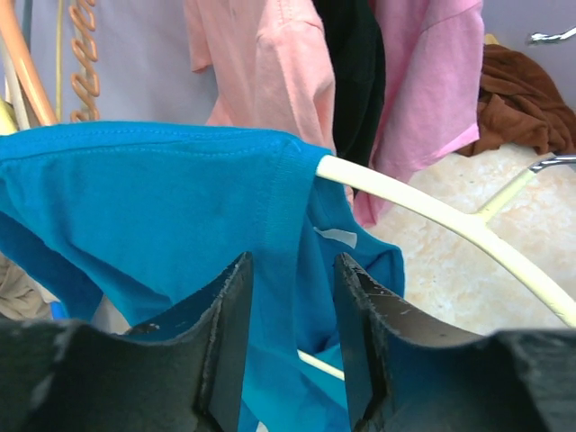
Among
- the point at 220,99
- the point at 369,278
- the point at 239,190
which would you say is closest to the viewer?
the point at 369,278

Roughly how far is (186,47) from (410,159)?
469 mm

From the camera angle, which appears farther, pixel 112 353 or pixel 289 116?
pixel 289 116

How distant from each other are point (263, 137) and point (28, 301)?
0.651 m

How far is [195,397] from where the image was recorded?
6.4 centimetres

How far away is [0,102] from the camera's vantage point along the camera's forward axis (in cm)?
20.9

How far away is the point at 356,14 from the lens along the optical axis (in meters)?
0.261

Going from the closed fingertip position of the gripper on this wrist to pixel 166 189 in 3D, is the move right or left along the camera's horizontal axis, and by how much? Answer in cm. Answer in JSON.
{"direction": "left", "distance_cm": 5.5}

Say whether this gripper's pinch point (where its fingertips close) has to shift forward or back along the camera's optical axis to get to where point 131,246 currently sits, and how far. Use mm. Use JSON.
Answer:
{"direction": "forward", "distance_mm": 24}

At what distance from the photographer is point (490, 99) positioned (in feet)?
2.104

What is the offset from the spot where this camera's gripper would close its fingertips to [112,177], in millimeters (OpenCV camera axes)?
(-79, -36, 2)

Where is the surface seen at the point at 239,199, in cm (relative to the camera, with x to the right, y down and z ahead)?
(-2.1, -0.7, 14.2)

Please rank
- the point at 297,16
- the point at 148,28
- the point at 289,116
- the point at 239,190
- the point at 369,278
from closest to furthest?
the point at 369,278 → the point at 239,190 → the point at 297,16 → the point at 289,116 → the point at 148,28

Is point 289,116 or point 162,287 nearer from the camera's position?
point 162,287

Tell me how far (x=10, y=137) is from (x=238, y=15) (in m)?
0.230

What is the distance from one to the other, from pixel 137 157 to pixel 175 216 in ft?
0.100

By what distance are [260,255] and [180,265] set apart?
0.047m

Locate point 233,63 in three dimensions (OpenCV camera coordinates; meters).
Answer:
(-0.078, -0.202, 0.461)

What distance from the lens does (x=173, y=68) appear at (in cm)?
66.5

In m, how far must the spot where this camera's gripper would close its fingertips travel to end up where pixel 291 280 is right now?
0.009

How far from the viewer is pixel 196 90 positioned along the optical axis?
719mm

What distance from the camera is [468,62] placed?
1.085 feet

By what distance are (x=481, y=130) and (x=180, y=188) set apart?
2.184ft

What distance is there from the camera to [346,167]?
12.9 cm

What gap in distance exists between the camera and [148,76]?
2.148 feet

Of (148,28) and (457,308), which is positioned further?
(148,28)

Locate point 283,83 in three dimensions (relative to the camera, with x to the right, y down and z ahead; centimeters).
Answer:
(-0.6, -9.2, 24.2)
